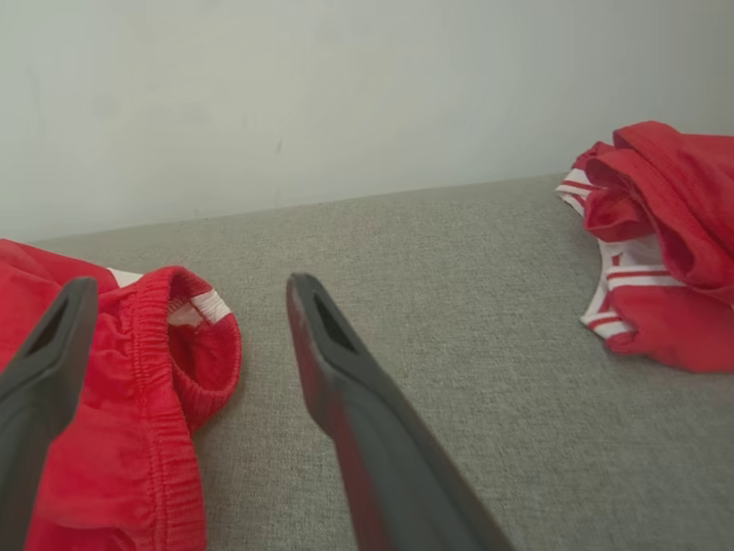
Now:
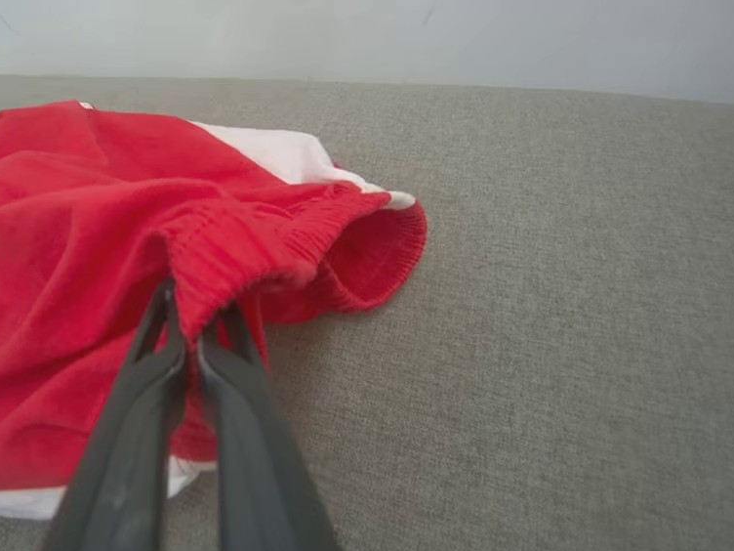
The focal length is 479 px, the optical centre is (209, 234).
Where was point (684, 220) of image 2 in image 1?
[490, 299]
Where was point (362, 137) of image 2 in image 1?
[221, 271]
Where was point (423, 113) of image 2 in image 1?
[274, 238]
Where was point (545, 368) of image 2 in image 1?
hidden
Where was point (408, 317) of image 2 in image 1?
[261, 449]
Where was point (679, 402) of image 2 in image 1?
[503, 483]
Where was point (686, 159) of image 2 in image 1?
[490, 240]
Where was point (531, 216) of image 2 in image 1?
[363, 322]
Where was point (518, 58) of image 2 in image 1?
[363, 167]
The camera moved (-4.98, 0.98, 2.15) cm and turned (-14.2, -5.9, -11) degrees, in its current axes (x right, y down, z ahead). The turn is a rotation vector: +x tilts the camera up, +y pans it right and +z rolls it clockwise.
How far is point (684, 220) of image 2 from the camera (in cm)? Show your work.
In image 1: (490, 299)
Lens distortion: too large to triangulate
Depth ≈ 20.6 cm
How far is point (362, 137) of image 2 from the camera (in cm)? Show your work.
In image 1: (221, 271)
Lens distortion: small
With the camera's turn undone = (221, 271) rotated by (14.2, 5.9, 11) degrees = (275, 158)
Parallax in x = 275 - 362 = -87 px
Pixels from centre = 275 - 209 = 66 px
Depth = (focal length × move right - pixels from centre × move ahead) / parallax = (479 × (-4.98) - 66 × 2.15) / (-87) = (-2385.42 - 141.9) / (-87) = -2527.32 / (-87) = 29.0 cm
